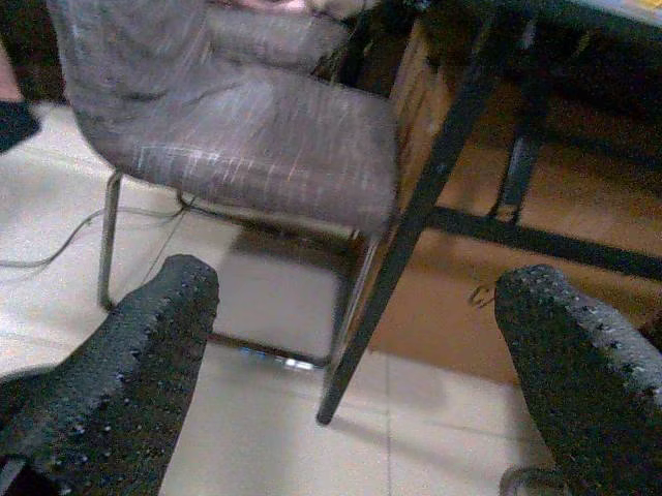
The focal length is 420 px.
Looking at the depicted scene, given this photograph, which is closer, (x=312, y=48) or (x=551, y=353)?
(x=551, y=353)

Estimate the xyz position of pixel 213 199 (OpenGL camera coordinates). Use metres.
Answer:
(-0.170, 0.058, -0.601)

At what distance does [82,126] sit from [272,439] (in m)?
0.578

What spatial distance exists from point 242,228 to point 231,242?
0.200 ft

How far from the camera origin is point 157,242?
3.242 ft

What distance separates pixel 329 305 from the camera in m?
0.978

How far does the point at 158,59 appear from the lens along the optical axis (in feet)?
2.109

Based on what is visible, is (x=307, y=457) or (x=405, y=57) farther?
(x=405, y=57)

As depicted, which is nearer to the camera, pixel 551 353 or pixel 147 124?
pixel 551 353

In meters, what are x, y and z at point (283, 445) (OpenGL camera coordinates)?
(-0.086, -0.360, -0.734)

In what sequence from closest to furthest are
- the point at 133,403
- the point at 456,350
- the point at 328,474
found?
the point at 133,403 → the point at 328,474 → the point at 456,350

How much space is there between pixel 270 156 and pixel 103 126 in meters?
0.216

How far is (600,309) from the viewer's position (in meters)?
0.076

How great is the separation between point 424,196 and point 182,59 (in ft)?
1.682

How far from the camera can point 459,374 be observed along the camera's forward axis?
0.924 meters

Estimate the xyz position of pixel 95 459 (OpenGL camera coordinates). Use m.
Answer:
(-0.031, -0.028, -0.054)

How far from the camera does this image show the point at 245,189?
570 millimetres

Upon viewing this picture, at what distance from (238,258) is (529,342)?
96.2cm

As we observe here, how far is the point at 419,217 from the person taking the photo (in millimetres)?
472

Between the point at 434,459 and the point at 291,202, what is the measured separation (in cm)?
56.2

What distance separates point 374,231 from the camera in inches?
23.58

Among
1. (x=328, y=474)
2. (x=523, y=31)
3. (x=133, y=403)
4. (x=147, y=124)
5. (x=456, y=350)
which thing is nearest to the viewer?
(x=133, y=403)

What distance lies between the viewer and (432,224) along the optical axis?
19.11 inches
